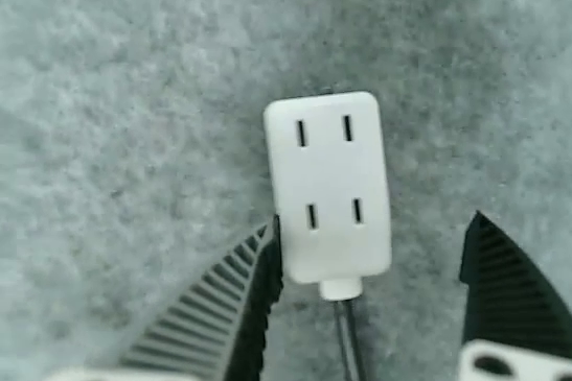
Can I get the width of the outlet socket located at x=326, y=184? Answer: 0.030 m
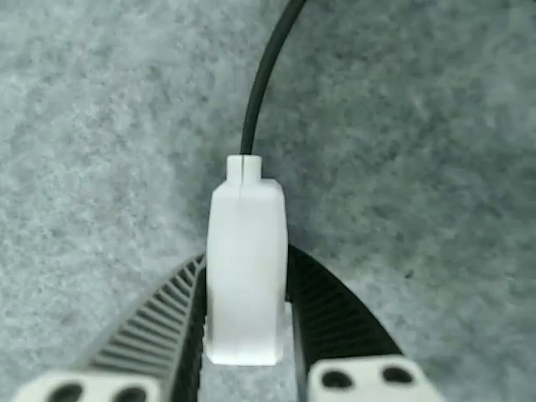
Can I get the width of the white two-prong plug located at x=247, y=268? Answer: 0.021 m
